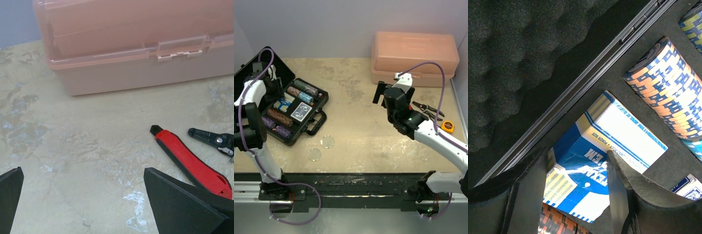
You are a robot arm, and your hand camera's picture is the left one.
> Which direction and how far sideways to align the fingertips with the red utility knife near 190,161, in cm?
Should be 16.9 centimeters right.
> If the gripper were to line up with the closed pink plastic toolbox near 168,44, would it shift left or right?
Right, that's it.
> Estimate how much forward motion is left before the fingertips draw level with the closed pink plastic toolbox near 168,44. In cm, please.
Roughly 22.3 centimeters ahead of the tips.
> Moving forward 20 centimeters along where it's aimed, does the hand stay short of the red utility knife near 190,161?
no
